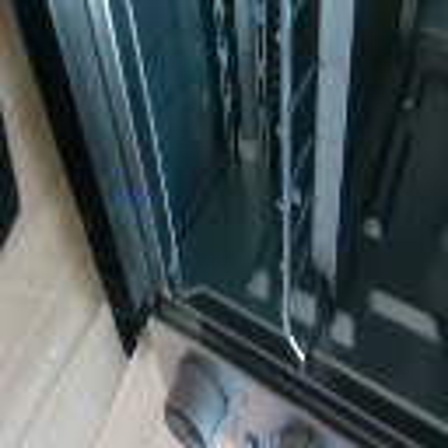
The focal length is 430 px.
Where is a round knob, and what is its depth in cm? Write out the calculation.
Location: (194, 407)
Edges: (168, 395), (223, 417)
Apparent size = sqrt((223 - 168)**2 + (417 - 395)**2) = 59 px
Real size ~ 3.2 cm
Distance = focal length * real size / apparent size = 430 * 3.2 / 59 = 23.3 cm
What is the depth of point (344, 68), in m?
0.15
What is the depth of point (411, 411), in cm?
19.2
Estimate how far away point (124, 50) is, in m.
0.17
